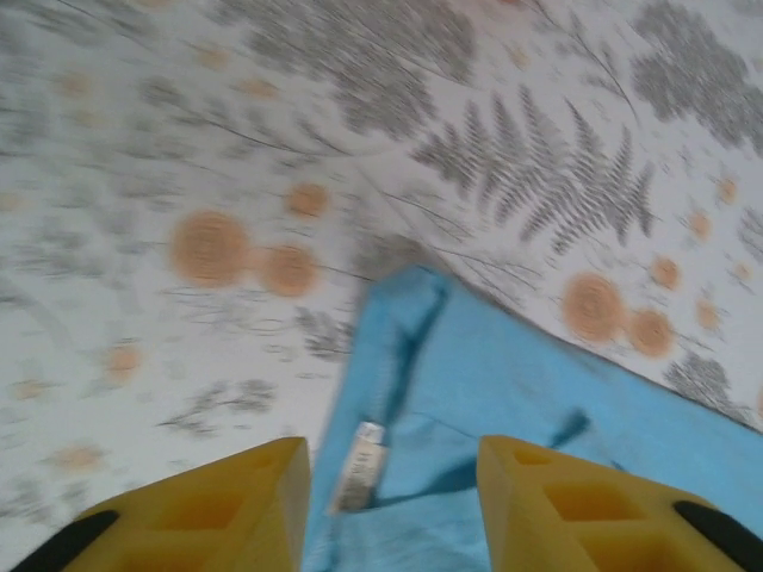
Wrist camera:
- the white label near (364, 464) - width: 18 millimeters
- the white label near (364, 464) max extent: 44 millimeters
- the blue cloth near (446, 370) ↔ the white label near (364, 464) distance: 63 millimeters
